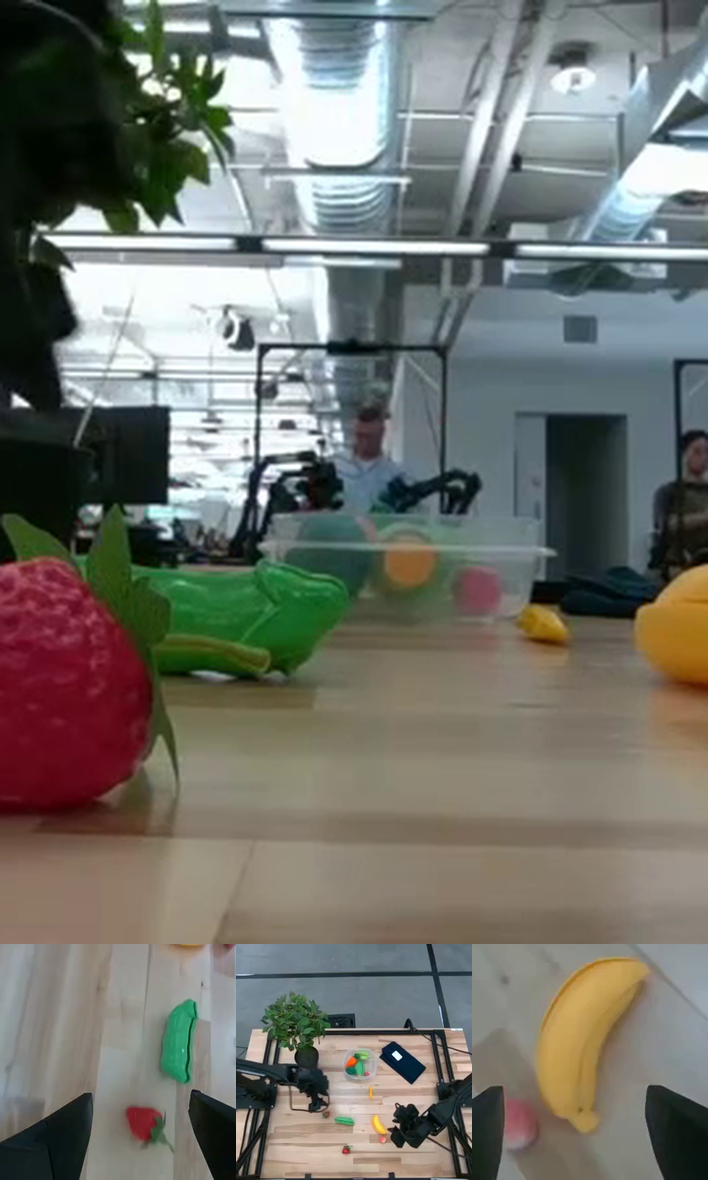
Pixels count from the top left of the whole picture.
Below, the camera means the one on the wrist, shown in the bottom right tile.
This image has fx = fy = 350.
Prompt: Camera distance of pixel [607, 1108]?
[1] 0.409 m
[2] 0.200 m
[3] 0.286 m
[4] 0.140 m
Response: 2

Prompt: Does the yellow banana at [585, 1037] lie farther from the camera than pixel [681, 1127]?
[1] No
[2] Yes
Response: 2

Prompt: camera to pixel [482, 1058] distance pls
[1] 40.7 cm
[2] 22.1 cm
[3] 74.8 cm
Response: 2

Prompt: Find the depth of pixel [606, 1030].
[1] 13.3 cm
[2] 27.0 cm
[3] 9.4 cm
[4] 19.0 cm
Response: 4

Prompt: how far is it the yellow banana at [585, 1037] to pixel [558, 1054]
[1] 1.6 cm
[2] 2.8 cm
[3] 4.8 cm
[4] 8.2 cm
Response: 1

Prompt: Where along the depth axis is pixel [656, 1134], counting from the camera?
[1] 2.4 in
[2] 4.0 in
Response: 2

